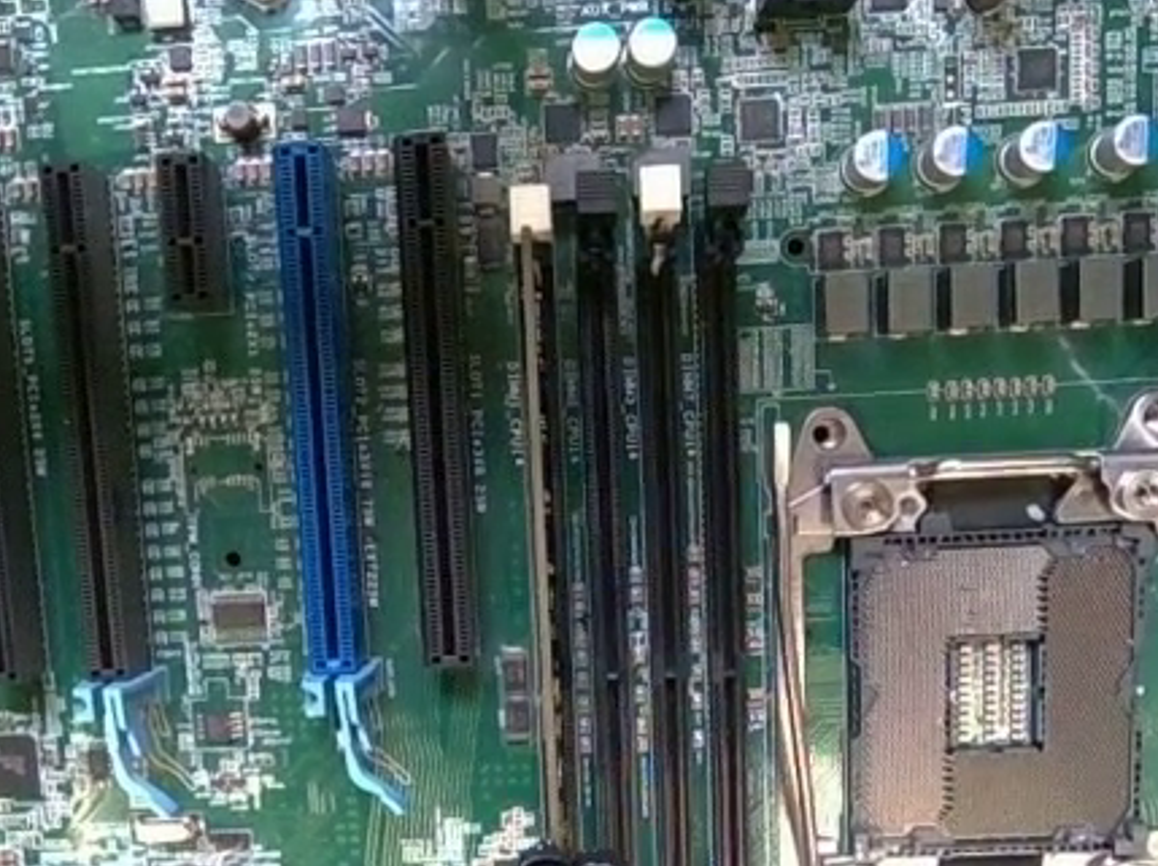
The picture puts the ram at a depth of 18.6 centimeters.
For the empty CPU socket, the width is 4.8 centimeters.
